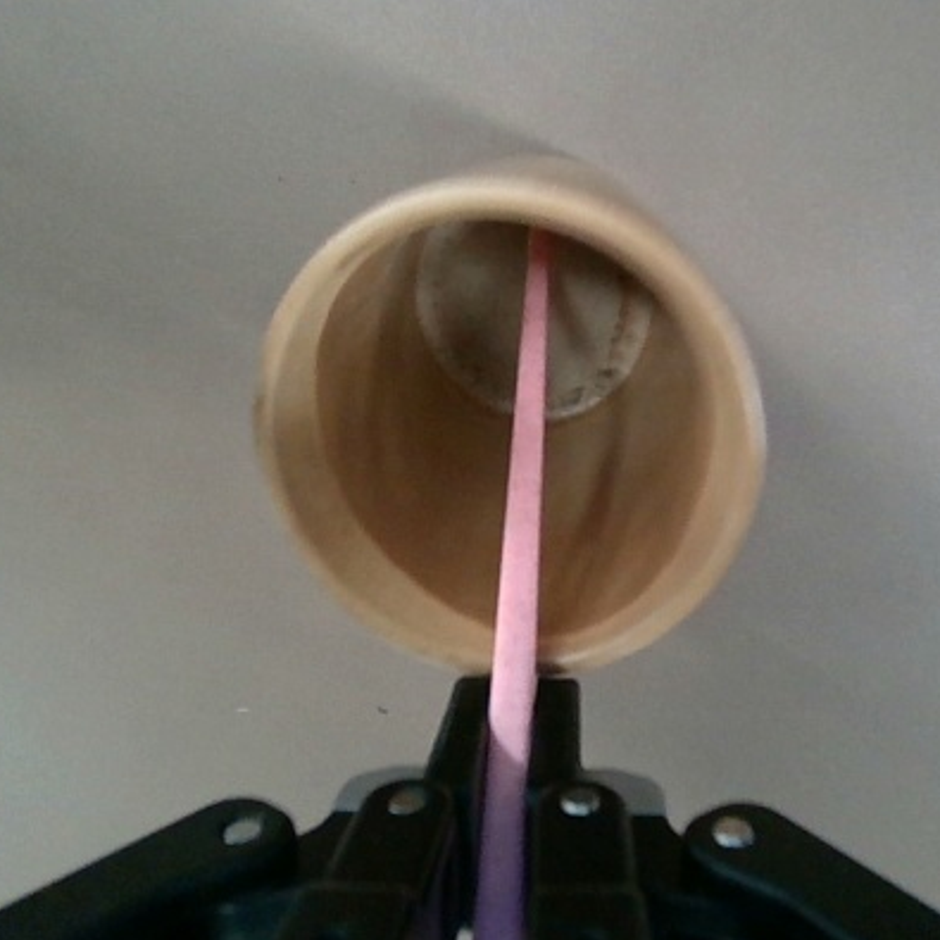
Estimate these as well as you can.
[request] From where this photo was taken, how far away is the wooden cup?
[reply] 20.7 centimetres.
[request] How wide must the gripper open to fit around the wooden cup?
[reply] 7.9 centimetres.
